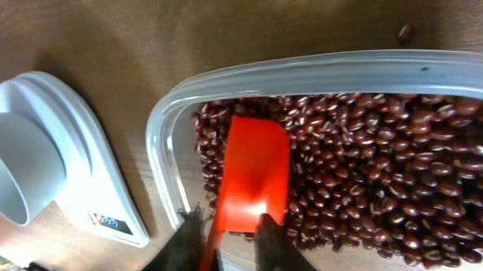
Query: Compute the distance between the fingertips and the white scale at (x=35, y=96).
Result: 24.9 cm
Query: Left or right: where is the white bowl at (x=20, y=169) relative to the jaws?
Result: Left
Query: To point the jaws dead-on at the orange-red scoop at (x=255, y=177), how much should they move horizontally and vertically in the gripper frame?
Result: Right by 1.0 cm; up by 0.6 cm
Query: How much reach is still needed along the approach axis to get level with the orange-red scoop at (x=255, y=177)?
Result: 2.1 cm
